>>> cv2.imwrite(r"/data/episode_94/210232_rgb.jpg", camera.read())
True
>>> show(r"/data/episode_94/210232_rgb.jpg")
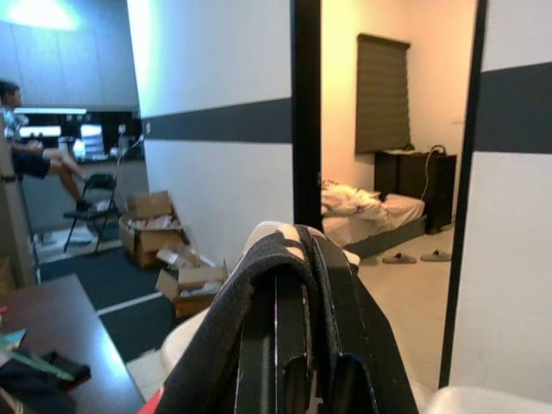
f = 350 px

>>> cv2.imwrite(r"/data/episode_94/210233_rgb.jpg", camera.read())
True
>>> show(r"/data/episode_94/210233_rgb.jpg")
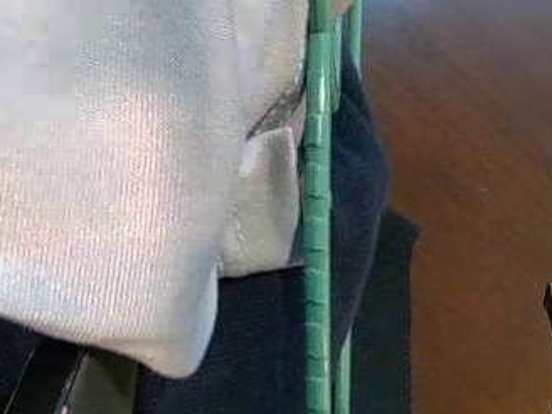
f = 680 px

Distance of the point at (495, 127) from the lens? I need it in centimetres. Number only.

26.4

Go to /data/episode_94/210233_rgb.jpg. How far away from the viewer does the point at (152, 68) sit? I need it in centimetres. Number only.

8.8

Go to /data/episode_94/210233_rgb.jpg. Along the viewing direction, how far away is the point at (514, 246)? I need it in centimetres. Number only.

25.7

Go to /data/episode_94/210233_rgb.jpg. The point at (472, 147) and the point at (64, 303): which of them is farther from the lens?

point at (472, 147)

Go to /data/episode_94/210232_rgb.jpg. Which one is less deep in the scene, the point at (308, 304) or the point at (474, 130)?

point at (308, 304)

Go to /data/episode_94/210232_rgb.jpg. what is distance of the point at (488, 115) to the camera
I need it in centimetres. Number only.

86.6

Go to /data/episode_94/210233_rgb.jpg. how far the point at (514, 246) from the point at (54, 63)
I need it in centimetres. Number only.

20.7

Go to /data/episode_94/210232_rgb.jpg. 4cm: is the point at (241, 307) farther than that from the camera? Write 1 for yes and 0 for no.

1

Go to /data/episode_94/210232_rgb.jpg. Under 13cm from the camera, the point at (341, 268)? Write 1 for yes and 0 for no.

1

